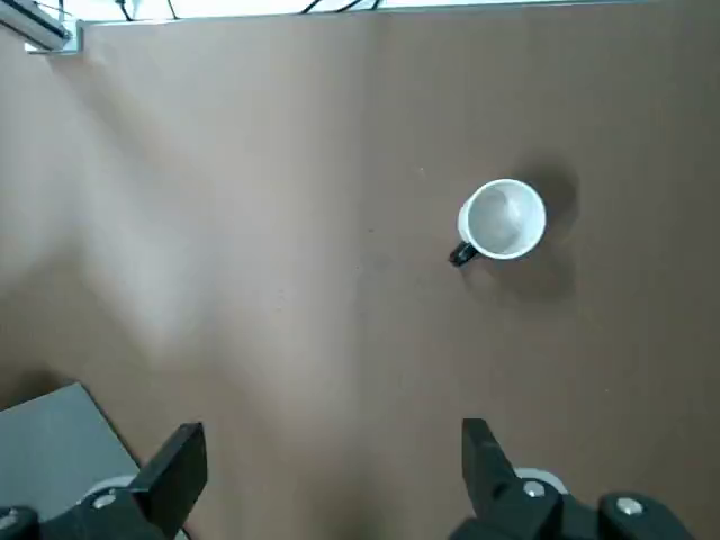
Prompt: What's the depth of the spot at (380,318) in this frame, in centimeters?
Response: 62.1 cm.

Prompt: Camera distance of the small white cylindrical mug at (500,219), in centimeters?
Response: 59.6 cm.

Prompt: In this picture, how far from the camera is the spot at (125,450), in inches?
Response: 25.7 in.

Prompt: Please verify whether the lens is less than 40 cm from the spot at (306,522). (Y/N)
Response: N.

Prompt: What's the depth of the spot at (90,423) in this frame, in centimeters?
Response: 63.2 cm.

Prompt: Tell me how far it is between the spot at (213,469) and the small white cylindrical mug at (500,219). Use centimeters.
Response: 55.7 cm.

